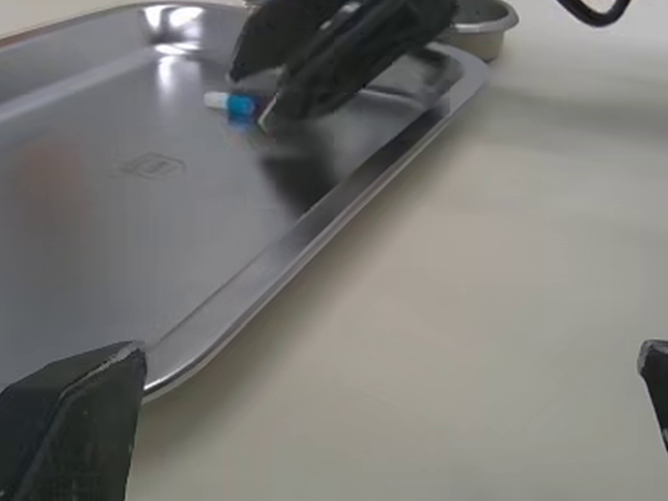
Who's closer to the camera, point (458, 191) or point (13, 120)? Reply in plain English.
Point (458, 191) is nearer.
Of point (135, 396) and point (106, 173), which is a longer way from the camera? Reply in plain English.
Point (106, 173) is farther.
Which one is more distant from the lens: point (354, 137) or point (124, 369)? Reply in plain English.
Probably point (354, 137).
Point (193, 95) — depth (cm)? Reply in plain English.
The depth is 34.6 cm.
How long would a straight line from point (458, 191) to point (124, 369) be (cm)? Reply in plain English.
About 19.6 cm, straight-line.
